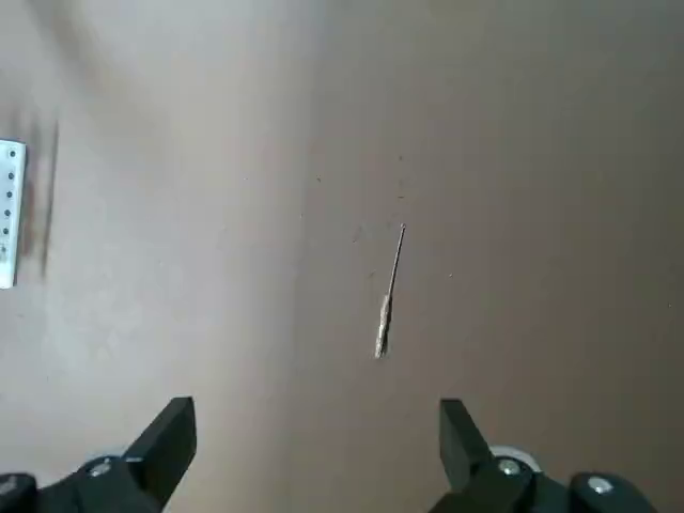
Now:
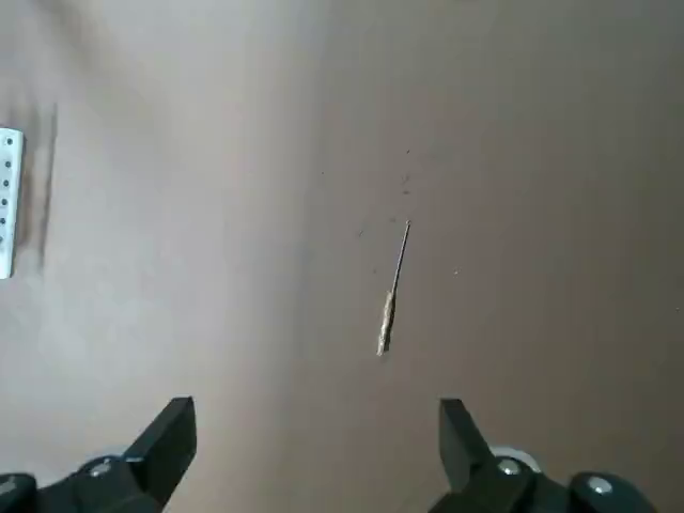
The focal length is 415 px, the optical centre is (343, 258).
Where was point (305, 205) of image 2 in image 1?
[301, 210]
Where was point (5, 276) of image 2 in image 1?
[9, 285]
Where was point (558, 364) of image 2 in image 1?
[555, 364]
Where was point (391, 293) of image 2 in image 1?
[388, 295]
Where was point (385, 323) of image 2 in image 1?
[382, 325]
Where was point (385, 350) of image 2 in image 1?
[382, 352]
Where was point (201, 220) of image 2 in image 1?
[199, 227]
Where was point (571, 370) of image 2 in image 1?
[568, 369]
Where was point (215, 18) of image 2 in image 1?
[211, 30]
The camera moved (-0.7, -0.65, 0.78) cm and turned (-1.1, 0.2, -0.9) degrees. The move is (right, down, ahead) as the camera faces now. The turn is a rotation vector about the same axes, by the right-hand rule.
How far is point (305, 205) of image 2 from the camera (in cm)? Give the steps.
Same point in image 1: (301, 210)
Lens distortion: small
Corrected for the turn = (301, 210) rotated by (1.1, -0.2, 0.9) degrees = (300, 201)
Disparity in x = 300 - 305 = -5 px, too small to triangulate
Depth ≈ 58.8 cm
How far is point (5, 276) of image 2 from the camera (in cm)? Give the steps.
Same point in image 1: (9, 285)
Lens distortion: small
Corrected for the turn = (9, 285) rotated by (1.1, -0.2, 0.9) degrees = (7, 272)
Disparity in y = 272 - 276 = -4 px, too small to triangulate
Depth ≈ 60.5 cm
